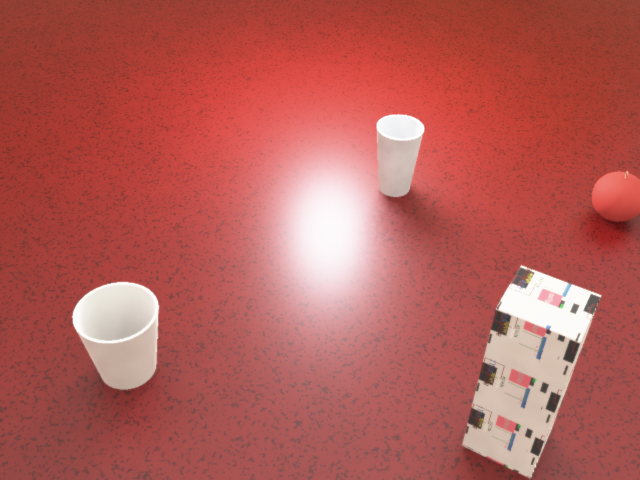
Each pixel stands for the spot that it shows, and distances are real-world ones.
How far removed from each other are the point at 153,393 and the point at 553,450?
0.446 meters

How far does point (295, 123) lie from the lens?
129.6 centimetres

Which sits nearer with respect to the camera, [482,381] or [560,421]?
[482,381]

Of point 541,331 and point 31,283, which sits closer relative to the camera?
point 541,331

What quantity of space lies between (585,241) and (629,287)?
9.9cm

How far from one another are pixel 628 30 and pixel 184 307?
3.879ft

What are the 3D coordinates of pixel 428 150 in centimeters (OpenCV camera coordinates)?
(17.9, -14.8, 124.1)

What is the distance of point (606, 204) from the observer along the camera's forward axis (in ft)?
3.528

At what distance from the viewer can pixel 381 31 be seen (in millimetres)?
1578

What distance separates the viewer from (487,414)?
0.759 m

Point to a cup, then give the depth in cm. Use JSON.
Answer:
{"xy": [397, 153], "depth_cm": 108.3}

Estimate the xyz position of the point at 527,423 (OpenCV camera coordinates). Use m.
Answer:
(0.203, 0.180, 0.735)

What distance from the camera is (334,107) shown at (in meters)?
1.340

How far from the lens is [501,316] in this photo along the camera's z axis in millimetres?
674

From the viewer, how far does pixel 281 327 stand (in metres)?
0.935

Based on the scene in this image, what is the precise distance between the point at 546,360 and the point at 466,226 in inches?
17.21

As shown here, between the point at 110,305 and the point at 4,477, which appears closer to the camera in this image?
the point at 4,477

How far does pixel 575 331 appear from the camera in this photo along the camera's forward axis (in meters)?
0.651
